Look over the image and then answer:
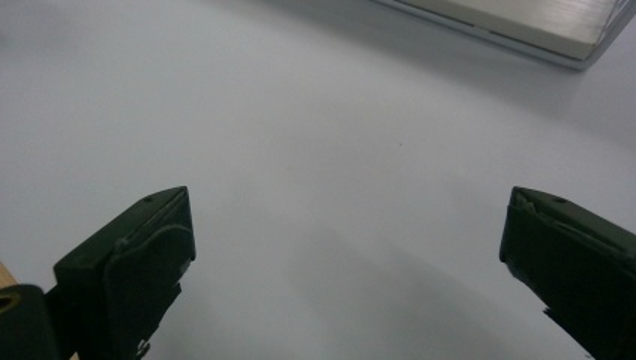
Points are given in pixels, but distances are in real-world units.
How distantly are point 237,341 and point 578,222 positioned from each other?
0.112m

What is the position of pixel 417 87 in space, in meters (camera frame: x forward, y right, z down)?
(0.179, 0.055, -0.051)

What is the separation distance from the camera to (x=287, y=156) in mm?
162

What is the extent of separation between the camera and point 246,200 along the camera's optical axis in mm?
151

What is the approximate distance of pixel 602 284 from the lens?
0.062 m

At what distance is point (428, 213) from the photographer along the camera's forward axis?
0.465ft

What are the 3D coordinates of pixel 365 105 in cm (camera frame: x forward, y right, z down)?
(17.5, 2.6, -4.0)

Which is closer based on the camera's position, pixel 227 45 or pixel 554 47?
pixel 554 47

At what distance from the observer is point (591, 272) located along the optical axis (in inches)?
2.52

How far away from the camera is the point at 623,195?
0.140m

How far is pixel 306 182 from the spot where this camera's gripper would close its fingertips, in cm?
4.4

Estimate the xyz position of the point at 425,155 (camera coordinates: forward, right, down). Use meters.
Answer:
(0.157, 0.052, -0.012)

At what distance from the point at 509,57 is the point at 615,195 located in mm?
92

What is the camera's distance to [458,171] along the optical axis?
0.495ft

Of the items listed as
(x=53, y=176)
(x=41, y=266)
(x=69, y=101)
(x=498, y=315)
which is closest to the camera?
(x=498, y=315)

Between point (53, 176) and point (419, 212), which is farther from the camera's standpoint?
point (53, 176)

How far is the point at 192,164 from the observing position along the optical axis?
163mm

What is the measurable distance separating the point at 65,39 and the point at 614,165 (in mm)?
332

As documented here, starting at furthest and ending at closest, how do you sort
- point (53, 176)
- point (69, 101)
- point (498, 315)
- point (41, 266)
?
point (69, 101), point (53, 176), point (41, 266), point (498, 315)

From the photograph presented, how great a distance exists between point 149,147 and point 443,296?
15.7 cm

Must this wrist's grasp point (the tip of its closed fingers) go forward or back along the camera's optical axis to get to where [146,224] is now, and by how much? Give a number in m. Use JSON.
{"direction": "back", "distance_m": 0.042}

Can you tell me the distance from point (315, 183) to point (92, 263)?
104 mm

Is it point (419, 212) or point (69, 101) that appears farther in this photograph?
point (69, 101)

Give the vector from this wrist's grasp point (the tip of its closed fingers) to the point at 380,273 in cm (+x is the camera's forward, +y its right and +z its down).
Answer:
(1.8, 1.6, 3.1)

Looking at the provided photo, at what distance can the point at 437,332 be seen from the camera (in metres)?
0.118

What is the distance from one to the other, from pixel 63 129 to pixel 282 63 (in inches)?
5.10

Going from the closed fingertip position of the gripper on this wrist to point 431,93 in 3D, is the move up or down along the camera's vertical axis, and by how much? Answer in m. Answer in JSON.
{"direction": "up", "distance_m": 0.053}
